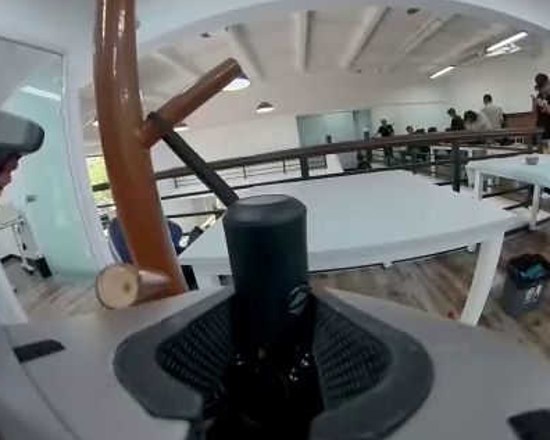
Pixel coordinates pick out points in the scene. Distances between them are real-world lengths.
Say how far the point at x=346, y=99 is from the point at x=259, y=232.
659.3 cm
Say how far the point at x=213, y=304 is from the point at x=145, y=215.
8.3 cm
Say how far the point at x=236, y=74 is from the point at x=295, y=102.
628.6 cm
Does the point at x=295, y=102 lie beyond 270 cm of the camera? Answer yes or no.
yes
